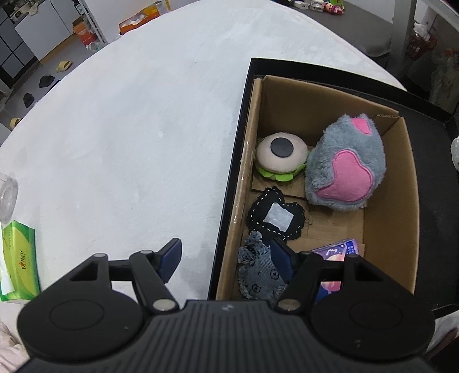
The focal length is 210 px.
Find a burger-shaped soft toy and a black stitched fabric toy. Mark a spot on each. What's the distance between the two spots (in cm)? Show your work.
Burger-shaped soft toy: at (281, 154), depth ≈ 21.0 cm
Black stitched fabric toy: at (274, 218), depth ≈ 20.3 cm
Offset in the image plane ≈ 6.4 cm
Depth offset = 21.0 - 20.3 = 0.7 cm
Distance = √(offset in the image plane² + depth offset²) = √(6.4² + 0.7²) = 6.4 cm
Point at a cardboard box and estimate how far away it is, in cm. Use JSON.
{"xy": [300, 108], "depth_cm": 19.3}
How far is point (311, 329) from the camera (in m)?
0.048
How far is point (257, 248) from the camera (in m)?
0.199
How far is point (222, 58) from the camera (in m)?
0.334
